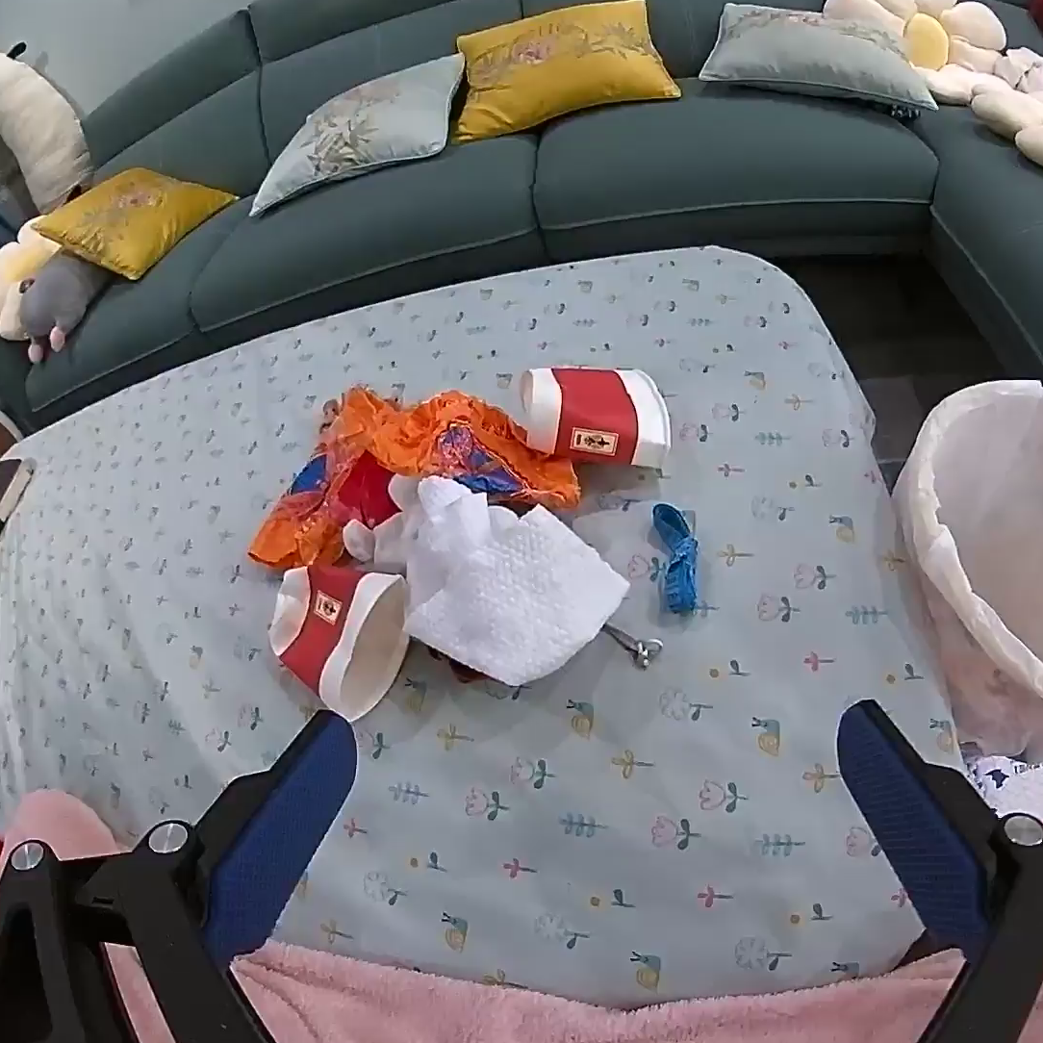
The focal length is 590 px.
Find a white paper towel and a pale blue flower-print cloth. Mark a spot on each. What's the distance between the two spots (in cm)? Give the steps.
White paper towel: at (507, 591), depth ≈ 27.6 cm
Pale blue flower-print cloth: at (590, 836), depth ≈ 26.8 cm
Difference across the image ≈ 12.9 cm
Depth difference = 27.6 - 26.8 = 0.8 cm
Distance = sqrt(difference across the image^2 + depth difference^2) = sqrt(12.9^2 + 0.8^2) = 12.9 cm
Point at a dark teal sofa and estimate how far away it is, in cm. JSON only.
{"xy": [686, 172], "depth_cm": 79.6}
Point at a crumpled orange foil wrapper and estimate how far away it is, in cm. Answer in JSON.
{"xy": [416, 458], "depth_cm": 32.4}
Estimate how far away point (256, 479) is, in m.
0.450
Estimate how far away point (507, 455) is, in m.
0.377
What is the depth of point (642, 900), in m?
0.247
